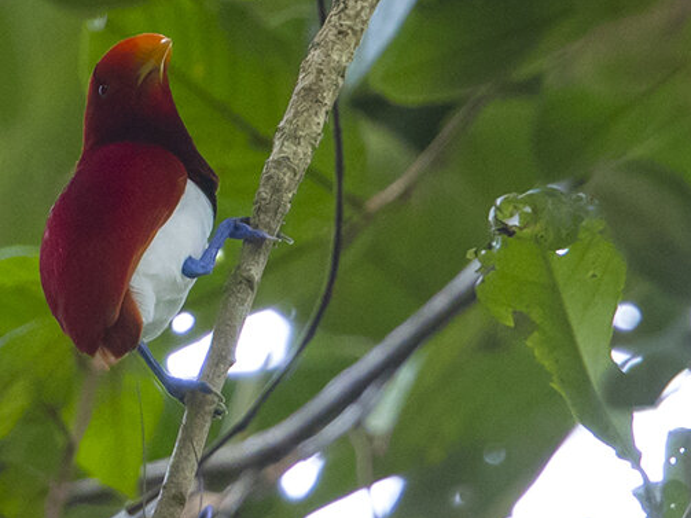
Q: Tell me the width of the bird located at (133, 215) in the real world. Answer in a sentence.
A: The real width of the bird located at (133, 215) is roughly 9.3 cm.
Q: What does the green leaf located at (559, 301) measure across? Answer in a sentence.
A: A gripper closing on the green leaf located at (559, 301) needs an opening of about 5.3 cm.
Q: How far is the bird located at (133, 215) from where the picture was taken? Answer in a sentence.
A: The distance from the camera to the bird located at (133, 215) is 82.1 cm.
